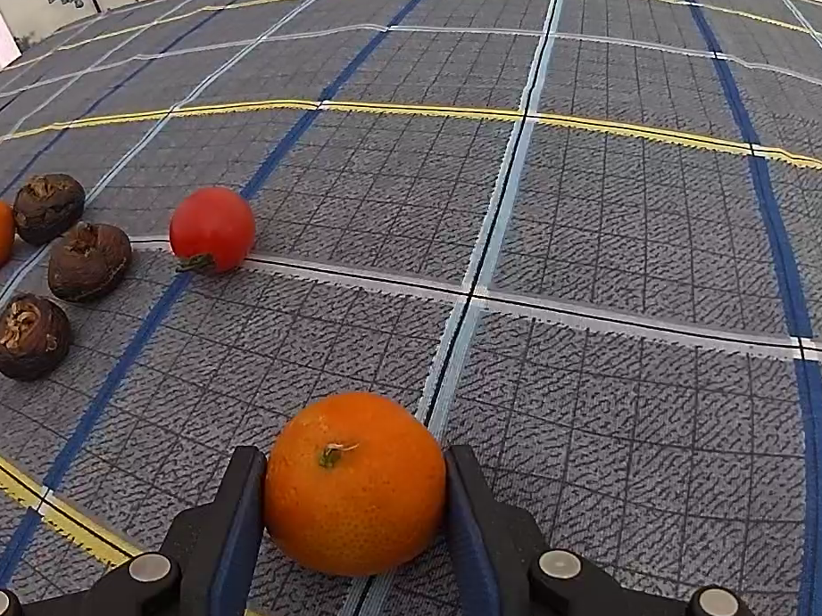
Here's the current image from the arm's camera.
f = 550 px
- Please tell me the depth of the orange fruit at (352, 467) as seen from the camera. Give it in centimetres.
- 10 cm
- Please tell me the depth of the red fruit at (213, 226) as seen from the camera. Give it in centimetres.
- 18 cm
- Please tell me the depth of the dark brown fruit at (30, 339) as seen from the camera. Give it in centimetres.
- 17 cm
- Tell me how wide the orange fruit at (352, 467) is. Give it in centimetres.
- 4 cm
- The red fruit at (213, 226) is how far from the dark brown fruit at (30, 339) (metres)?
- 0.08 m
